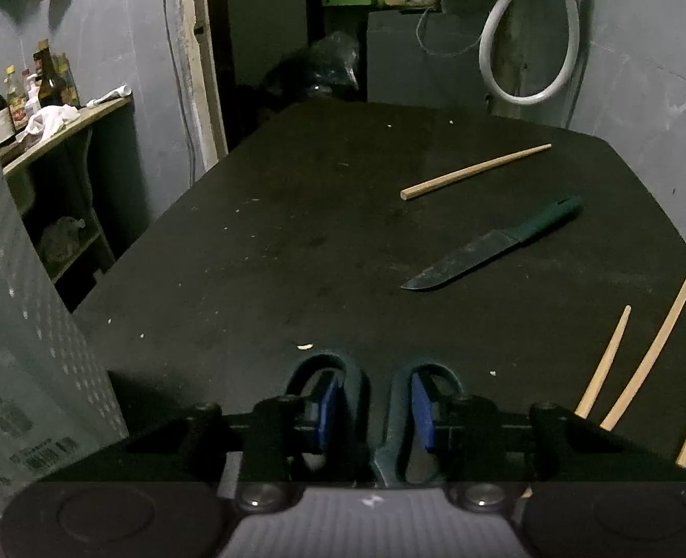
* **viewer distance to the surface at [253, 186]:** 0.338 m
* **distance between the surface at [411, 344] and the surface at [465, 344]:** 0.028 m
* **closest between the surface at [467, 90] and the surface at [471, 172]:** The surface at [471, 172]
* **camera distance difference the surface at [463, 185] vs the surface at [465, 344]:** 0.131 m
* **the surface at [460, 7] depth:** 0.534 m
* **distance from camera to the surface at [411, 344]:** 0.192 m
